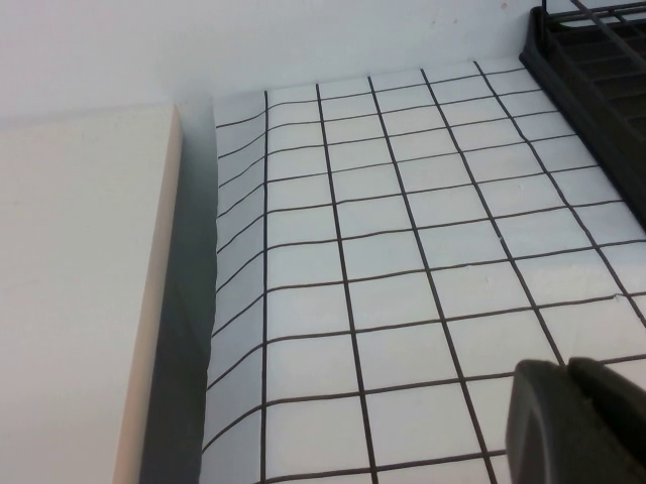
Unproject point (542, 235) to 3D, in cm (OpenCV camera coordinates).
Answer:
(12.1, -0.7, 34.4)

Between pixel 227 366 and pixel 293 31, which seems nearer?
pixel 227 366

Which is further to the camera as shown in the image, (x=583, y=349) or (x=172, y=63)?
(x=172, y=63)

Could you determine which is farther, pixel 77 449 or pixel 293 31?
pixel 293 31

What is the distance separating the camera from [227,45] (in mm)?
500

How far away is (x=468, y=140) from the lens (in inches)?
16.89

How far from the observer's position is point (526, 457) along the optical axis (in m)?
0.104

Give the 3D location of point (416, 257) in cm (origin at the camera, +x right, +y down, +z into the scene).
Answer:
(5.1, 0.5, 34.2)

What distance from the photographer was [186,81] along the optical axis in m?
0.518

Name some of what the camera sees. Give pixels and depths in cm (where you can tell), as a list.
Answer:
- rack [596,71]
- cream block [71,304]: 34.8 cm

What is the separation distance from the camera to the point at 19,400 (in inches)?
11.73

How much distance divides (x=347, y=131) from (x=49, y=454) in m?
0.292

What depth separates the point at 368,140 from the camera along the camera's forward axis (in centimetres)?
44.5

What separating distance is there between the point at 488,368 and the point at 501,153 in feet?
0.596

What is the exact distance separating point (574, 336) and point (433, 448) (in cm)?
9.0

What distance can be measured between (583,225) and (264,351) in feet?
0.627

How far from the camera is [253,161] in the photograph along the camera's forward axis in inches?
17.73

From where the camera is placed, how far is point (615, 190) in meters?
0.367
